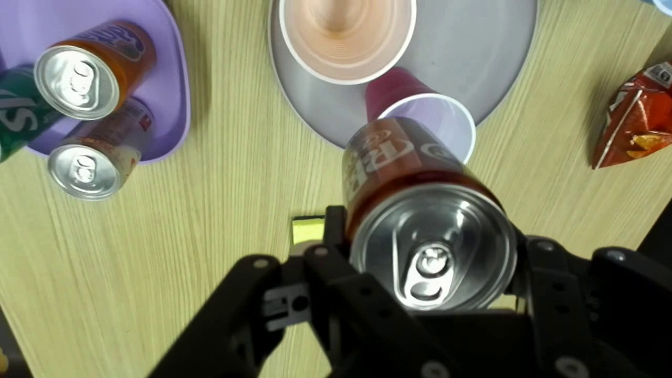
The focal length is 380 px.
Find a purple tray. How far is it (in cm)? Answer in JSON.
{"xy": [38, 21], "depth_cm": 34.6}
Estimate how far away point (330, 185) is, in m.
0.470
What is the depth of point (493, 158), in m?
0.473
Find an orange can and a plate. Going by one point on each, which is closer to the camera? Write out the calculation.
Orange can: pixel (94, 67), depth ≈ 27.5 cm
Plate: pixel (465, 55), depth ≈ 40.1 cm
Depths: 27.5 < 40.1
Closer to the camera: orange can
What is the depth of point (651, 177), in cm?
51.1
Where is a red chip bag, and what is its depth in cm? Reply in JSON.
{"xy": [638, 127], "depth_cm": 42.4}
